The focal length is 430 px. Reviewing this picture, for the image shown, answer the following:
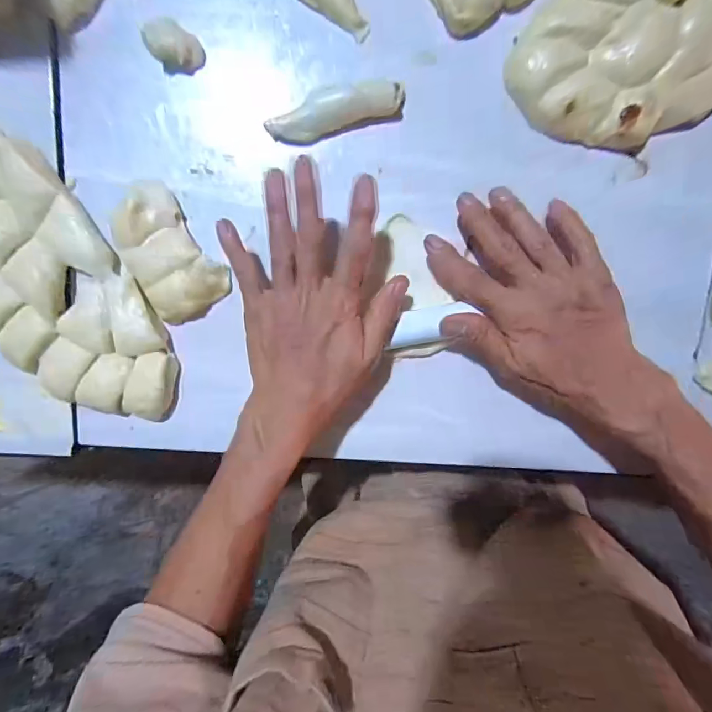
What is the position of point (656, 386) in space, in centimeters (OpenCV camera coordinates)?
(19.3, 2.0, 27.6)

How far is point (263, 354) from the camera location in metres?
0.286

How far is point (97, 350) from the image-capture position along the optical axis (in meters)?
0.320

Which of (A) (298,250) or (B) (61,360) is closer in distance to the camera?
(A) (298,250)

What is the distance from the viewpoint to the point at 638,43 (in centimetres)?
29.4

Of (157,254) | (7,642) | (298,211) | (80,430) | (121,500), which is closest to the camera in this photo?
(298,211)

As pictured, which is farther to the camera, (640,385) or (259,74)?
(259,74)

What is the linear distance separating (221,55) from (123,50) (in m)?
0.069

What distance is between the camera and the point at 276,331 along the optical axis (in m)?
0.286

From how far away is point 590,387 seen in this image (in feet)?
0.926

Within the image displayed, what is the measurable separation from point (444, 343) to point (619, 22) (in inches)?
9.53

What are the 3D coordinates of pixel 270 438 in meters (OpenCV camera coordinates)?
(-0.056, 0.053, 0.273)

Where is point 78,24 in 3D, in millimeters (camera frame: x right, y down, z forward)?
(-194, -231, 302)

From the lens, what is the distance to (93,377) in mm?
322

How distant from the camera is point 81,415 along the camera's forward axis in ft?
1.133

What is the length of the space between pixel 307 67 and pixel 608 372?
30.1cm

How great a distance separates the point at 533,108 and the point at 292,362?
0.809 feet

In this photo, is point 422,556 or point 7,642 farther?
point 7,642

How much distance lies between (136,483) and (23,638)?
0.455 metres

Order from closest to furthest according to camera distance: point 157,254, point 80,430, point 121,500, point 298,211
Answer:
point 298,211, point 157,254, point 80,430, point 121,500

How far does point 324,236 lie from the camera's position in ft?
0.915

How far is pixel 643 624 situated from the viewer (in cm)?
24.6

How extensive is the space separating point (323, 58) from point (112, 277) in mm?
223
